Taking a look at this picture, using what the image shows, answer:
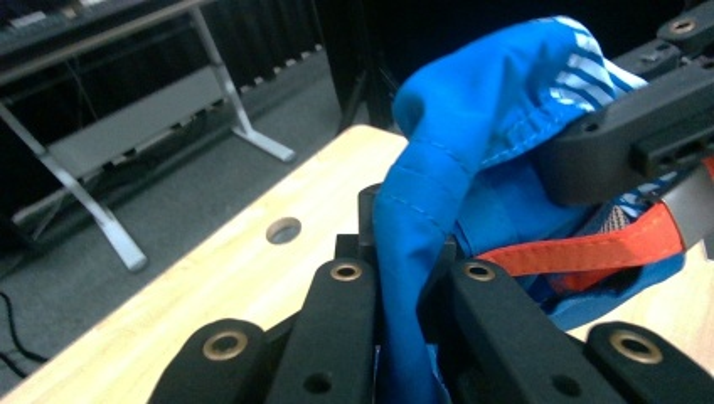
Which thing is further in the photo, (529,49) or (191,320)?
(191,320)

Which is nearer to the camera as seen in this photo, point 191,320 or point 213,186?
point 191,320

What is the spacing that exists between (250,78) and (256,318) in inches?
85.50

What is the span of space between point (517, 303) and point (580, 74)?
2.38 inches

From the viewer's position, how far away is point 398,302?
0.072m

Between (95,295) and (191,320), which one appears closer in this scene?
(191,320)

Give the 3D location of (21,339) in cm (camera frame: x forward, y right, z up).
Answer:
(122.3, -113.1, -46.0)

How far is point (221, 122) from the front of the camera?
2.099 meters

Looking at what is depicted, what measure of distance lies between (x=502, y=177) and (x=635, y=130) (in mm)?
31

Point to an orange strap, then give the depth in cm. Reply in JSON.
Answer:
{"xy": [600, 251], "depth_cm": 9.8}

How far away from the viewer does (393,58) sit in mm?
1482

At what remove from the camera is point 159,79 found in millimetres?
1799

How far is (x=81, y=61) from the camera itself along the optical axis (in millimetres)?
1544

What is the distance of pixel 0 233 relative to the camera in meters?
1.257

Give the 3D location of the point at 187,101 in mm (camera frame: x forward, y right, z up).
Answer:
(1616, -752, 447)

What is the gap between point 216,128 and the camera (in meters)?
2.055

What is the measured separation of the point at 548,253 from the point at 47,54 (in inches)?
44.33

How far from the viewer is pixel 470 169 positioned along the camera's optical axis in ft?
0.288
